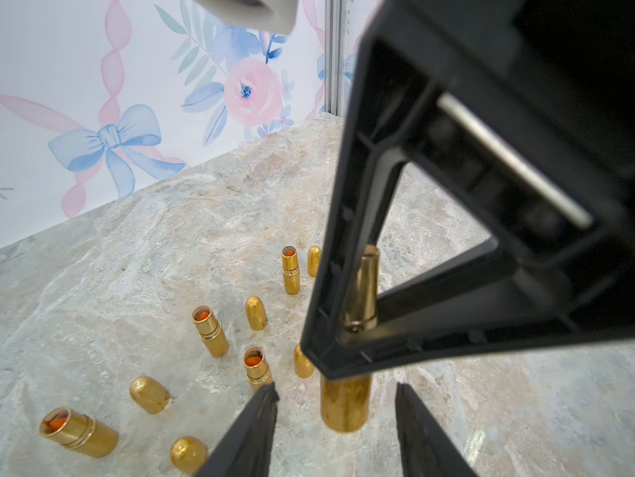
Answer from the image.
> What's the range from the camera to pixel 136,332?
29.4cm
> How much distance lies between pixel 290,230 and pixel 618,379, point to point?
39.9cm
> how far away is pixel 26,284 from the camera in this shot
33.8cm
> From where this photo was taken, how far away is pixel 57,326?
30.0cm
> what's the real distance pixel 114,319 to pixel 26,284
13.1cm
